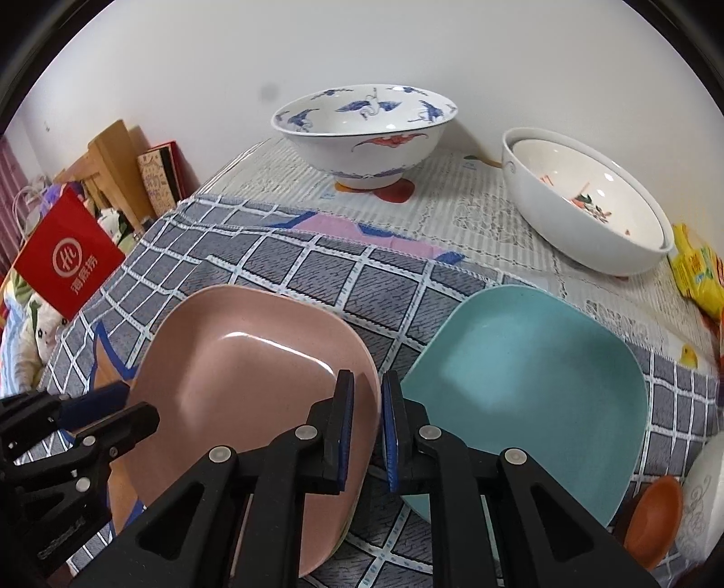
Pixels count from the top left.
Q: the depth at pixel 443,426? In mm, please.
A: 136 mm
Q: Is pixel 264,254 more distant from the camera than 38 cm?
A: No
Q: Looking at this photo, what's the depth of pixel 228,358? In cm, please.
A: 14.6 cm
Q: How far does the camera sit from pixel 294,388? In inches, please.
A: 5.3 in
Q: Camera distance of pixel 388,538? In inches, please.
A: 3.9 in
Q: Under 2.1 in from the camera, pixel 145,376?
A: No
